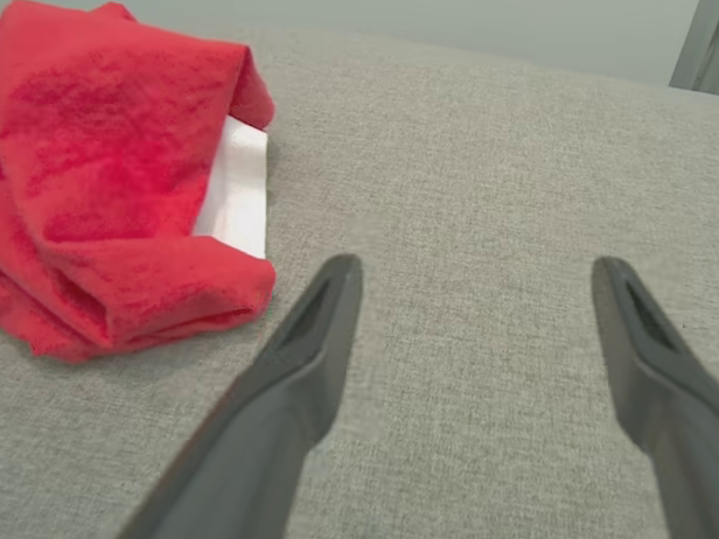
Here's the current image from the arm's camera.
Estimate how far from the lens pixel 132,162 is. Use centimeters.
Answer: Roughly 22 cm from the viewpoint.
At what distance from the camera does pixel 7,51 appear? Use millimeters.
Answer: It's about 207 mm away.
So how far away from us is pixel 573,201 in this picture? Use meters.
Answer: Looks like 0.26 m.
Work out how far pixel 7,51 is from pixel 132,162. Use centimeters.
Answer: They're about 5 cm apart.
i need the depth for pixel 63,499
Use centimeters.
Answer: Estimated at 17 cm.
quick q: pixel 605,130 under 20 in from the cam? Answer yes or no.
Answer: Yes.
